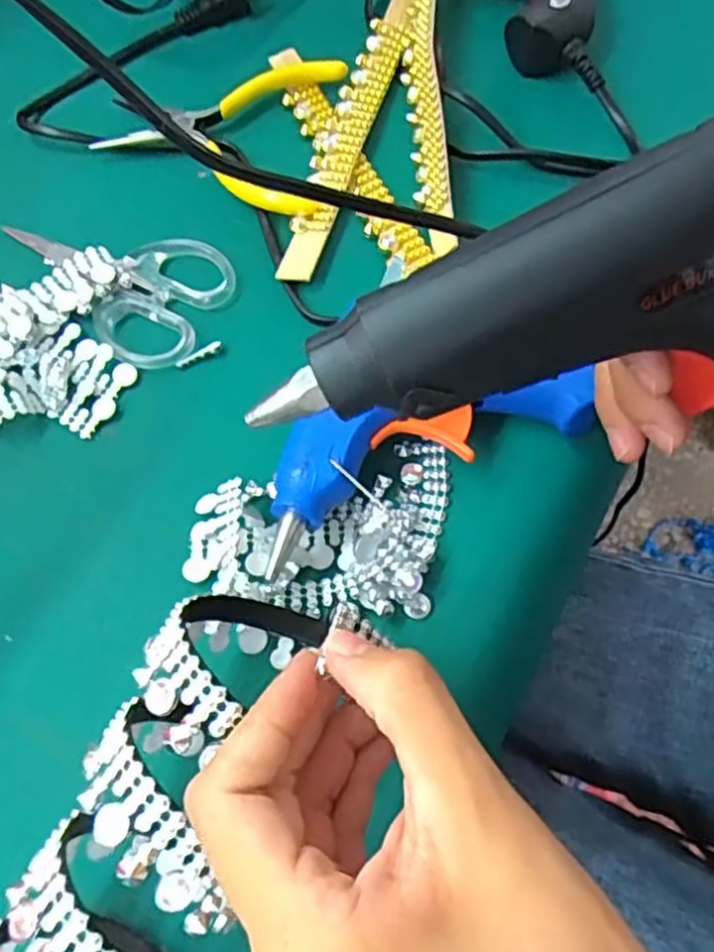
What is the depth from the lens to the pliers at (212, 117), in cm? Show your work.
Edges: (90, 149), (348, 69)
True size parallel to the image plane ≈ 13.0 cm
Size in the image = √((348 − 90)² + (149 − 69)²) = 270 px
Focal length ≈ 730 px
Distance from the camera = focal length × true size / size in the image = 730 × 13.0 / 270 = 35.1 cm
